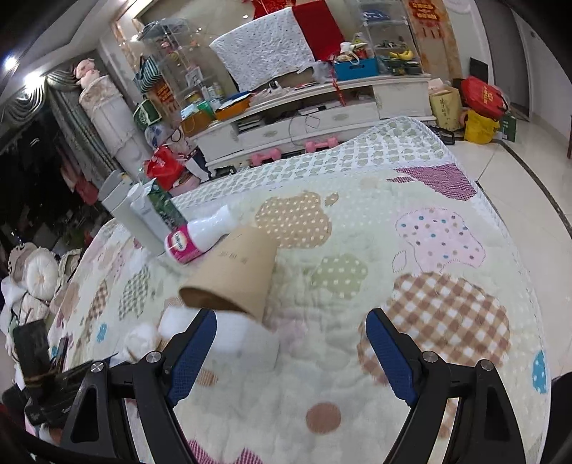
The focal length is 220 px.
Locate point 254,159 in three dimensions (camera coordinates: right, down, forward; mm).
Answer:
(-268, -754, 1638)

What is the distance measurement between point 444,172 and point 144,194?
16.93 inches

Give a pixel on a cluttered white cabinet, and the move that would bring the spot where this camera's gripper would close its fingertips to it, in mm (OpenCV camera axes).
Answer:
(322,110), offset (239, -1041, 1169)

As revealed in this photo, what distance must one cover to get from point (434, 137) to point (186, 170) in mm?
2102

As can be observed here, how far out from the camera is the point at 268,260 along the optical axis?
0.668 feet

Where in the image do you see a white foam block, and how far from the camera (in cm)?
(243, 339), 12.6 cm

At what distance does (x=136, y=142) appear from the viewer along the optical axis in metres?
1.767

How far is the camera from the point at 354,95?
1272 millimetres

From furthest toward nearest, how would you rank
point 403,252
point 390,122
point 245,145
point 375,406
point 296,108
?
point 245,145, point 296,108, point 390,122, point 403,252, point 375,406

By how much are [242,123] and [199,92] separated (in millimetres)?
605

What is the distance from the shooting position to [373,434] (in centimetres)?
10.6

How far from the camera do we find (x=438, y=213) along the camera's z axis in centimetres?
20.1

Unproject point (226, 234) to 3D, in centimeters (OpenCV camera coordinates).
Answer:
(-8.8, -2.7, 30.4)

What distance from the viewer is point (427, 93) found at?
0.956 m

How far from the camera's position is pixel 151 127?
1.665 metres

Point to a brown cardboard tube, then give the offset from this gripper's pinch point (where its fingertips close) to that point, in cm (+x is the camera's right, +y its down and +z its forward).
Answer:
(236, 275), offset (-4.1, -2.0, 3.7)

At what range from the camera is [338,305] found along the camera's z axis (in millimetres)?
182

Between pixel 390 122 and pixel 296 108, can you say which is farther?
pixel 296 108

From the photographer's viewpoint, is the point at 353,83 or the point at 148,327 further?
the point at 353,83

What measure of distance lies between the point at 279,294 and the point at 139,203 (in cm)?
24.7
